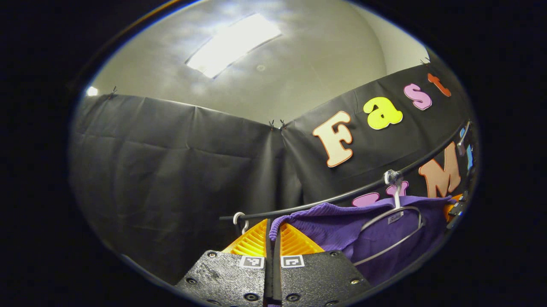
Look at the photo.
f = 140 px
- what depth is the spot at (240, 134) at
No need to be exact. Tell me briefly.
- Its depth is about 751 mm.
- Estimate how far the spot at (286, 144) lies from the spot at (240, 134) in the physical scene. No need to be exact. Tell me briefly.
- The distance is about 373 mm.
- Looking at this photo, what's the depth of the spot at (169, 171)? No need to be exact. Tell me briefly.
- Around 409 mm.
